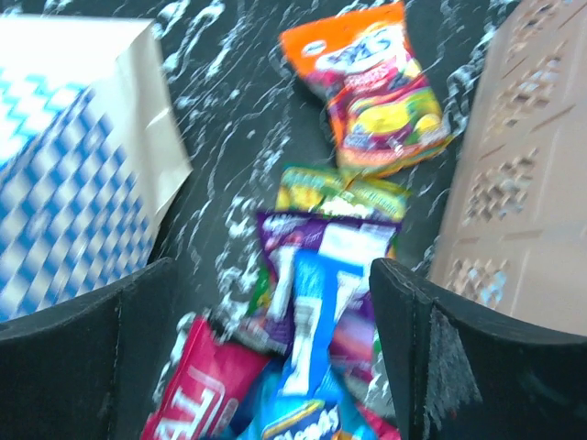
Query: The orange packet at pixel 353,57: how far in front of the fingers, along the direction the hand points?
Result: 10.7in ahead.
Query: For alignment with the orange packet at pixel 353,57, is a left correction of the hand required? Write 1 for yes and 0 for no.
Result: 0
